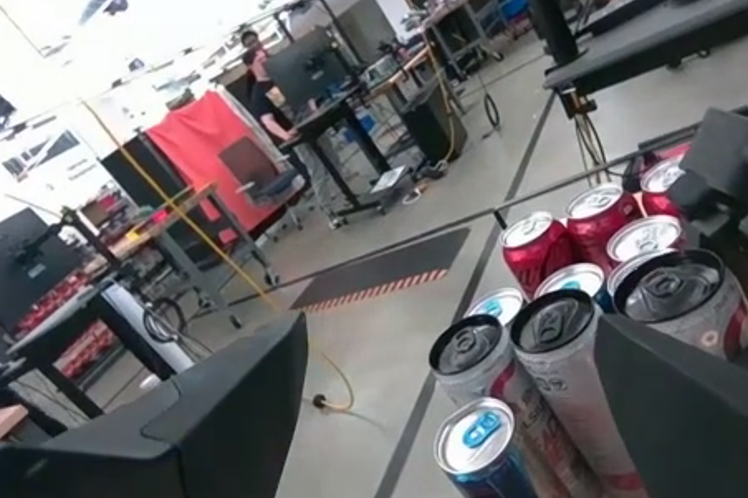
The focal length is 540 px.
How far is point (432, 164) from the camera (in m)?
4.515
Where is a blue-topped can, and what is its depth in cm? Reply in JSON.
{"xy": [576, 272], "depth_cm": 38.4}
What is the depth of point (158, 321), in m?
3.224
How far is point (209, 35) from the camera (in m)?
4.984
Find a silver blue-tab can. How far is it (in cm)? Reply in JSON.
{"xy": [492, 474], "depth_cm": 28.6}
